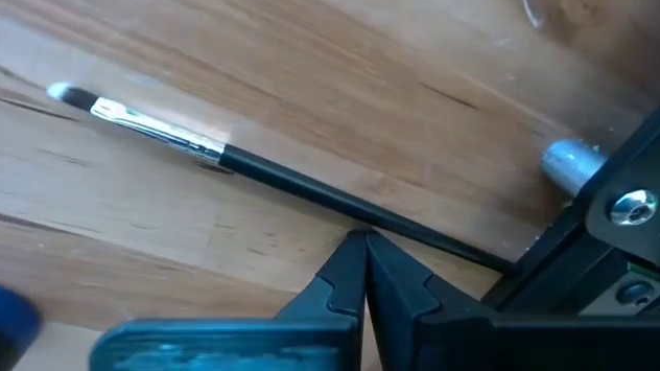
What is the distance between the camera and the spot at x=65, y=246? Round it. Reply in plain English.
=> The z-distance from the camera to the spot at x=65, y=246 is 0.10m.
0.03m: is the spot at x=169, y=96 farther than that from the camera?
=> yes
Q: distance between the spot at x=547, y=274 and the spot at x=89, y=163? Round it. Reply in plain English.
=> The spot at x=547, y=274 and the spot at x=89, y=163 sit about 0.14m from each other.
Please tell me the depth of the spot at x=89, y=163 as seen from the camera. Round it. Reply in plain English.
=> The distance from the camera to the spot at x=89, y=163 is 0.09m.
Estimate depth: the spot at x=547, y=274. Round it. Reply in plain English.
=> The camera is separated from the spot at x=547, y=274 by 0.10m.
